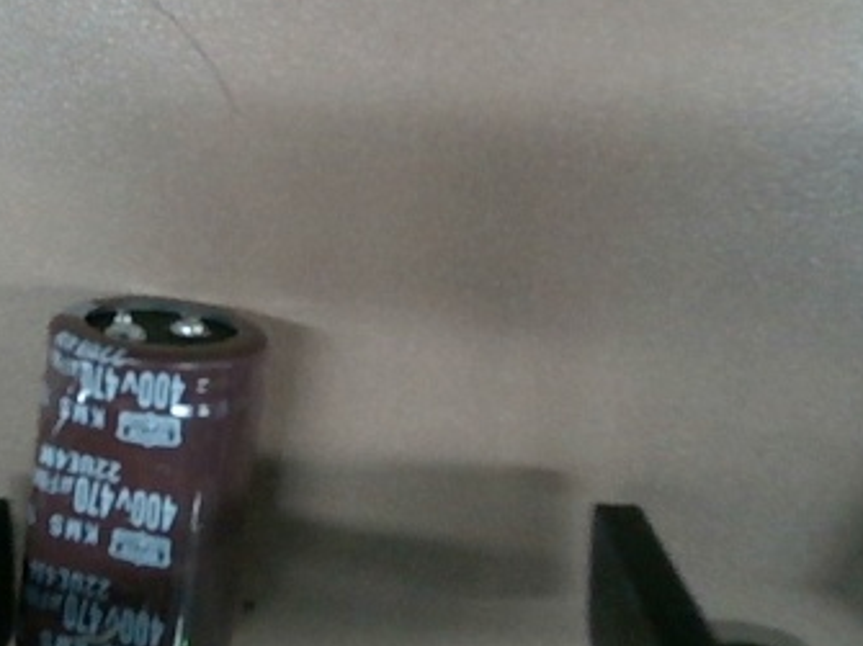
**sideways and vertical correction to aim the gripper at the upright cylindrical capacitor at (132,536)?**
2 centimeters left, 2 centimeters up

